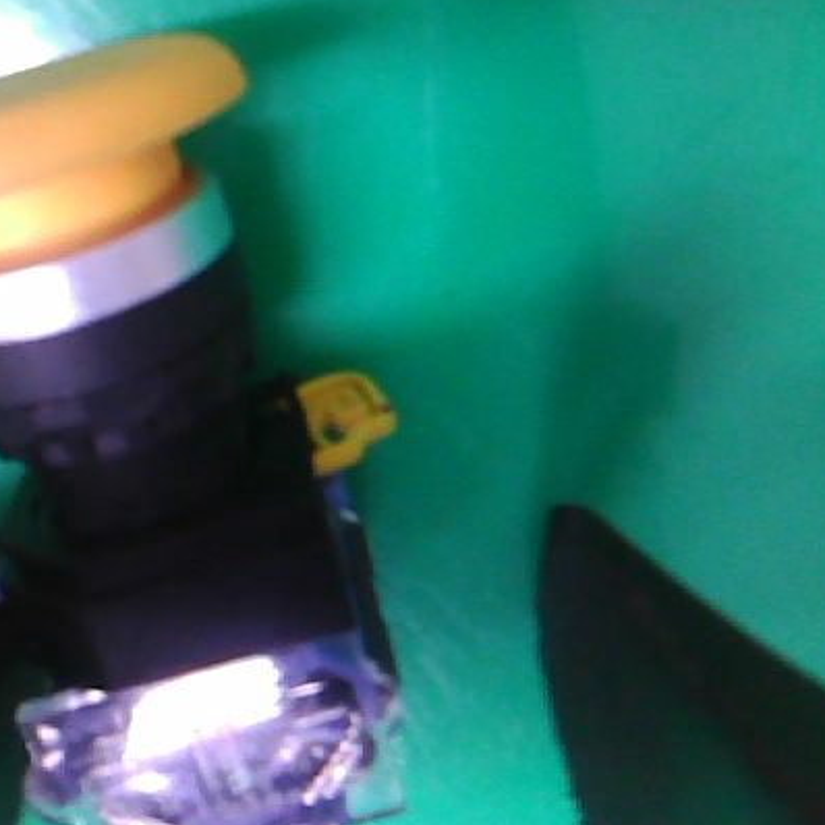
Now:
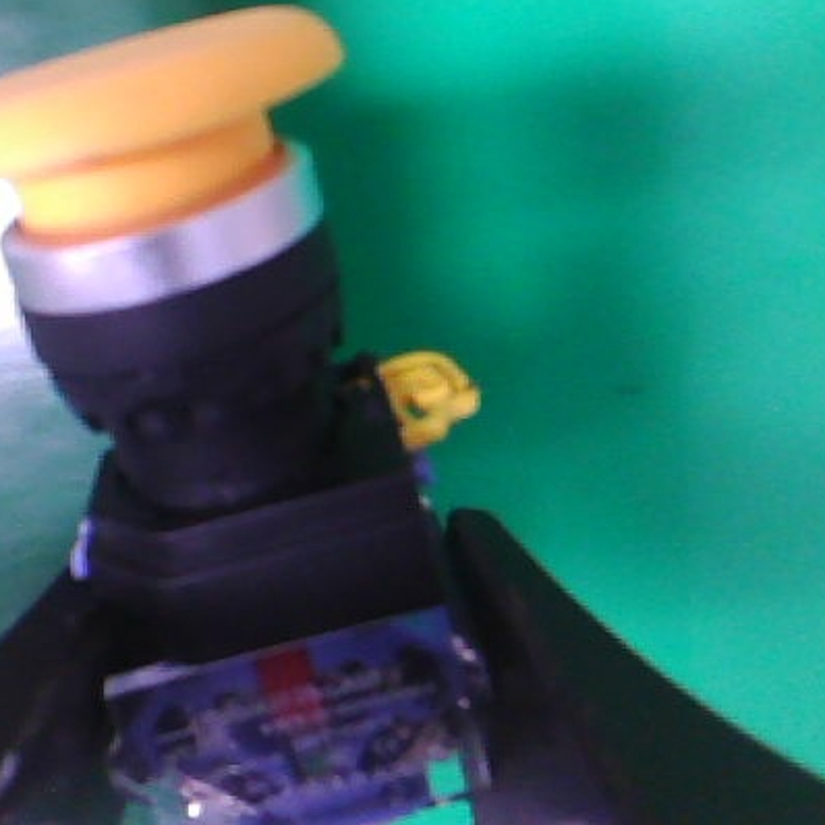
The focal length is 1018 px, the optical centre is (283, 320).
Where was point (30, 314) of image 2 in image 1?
moved
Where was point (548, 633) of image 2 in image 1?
on the gripper
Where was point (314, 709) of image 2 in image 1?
moved
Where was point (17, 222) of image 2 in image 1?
moved
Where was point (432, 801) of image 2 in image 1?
on the gripper
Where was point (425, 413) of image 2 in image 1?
moved
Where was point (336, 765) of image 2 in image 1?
moved
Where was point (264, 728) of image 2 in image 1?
moved
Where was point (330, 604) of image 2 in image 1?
moved
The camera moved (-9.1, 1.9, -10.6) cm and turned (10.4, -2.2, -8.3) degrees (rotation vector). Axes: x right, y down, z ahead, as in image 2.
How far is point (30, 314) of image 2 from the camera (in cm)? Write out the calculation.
Match in image 1: it moved, so can't triangulate
Depth by eye ≈ 8.8 cm
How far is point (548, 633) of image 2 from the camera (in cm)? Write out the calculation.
Match in image 1: it moves with the camera, so can't triangulate
Depth by eye ≈ 8.3 cm
